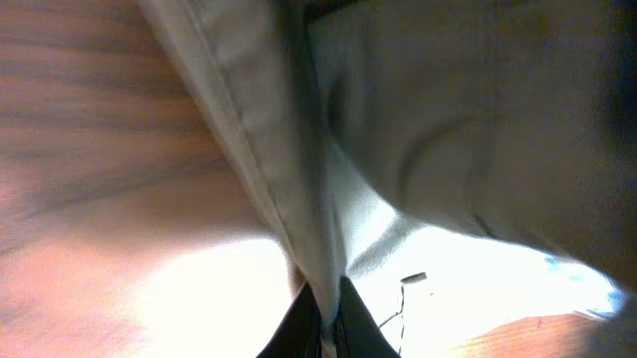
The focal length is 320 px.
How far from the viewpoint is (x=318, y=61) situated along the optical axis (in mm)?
90

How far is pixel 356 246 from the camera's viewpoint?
4.56 inches

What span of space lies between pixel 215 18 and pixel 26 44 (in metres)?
0.041

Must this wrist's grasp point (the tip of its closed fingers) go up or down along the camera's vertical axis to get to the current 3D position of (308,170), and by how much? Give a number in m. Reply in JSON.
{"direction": "up", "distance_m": 0.036}

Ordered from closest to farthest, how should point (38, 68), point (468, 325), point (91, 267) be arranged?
point (38, 68), point (91, 267), point (468, 325)

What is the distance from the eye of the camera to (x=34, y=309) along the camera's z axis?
94mm

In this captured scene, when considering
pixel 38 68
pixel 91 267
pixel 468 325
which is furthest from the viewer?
pixel 468 325

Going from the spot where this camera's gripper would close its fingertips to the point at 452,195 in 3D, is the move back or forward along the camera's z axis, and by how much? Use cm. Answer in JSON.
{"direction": "forward", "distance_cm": 2.2}

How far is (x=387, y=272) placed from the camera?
12.4 centimetres

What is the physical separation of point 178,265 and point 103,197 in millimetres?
30

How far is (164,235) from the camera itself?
0.312ft

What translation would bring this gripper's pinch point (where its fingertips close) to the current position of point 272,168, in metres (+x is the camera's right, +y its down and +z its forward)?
(-0.014, -0.037, 0.002)

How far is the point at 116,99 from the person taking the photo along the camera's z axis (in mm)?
78

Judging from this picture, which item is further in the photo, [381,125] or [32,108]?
[381,125]

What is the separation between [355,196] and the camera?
0.109 m

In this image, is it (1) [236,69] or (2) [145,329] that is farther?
(2) [145,329]

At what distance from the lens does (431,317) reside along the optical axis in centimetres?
14.1

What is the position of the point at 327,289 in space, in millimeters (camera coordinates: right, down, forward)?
(2, 28, 83)

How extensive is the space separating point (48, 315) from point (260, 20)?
10.6cm

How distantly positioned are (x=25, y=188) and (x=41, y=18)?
0.042 metres

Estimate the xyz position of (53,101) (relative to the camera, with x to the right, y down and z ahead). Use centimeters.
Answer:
(-6.3, -1.8, 7.6)

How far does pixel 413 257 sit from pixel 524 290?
0.223 feet

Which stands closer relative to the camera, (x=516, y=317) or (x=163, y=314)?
(x=163, y=314)

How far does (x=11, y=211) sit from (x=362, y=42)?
103mm

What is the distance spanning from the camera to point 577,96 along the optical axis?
11.6 centimetres

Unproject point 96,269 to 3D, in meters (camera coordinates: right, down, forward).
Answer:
(-0.066, 0.027, 0.094)

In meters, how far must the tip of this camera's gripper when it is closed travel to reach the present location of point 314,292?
0.015
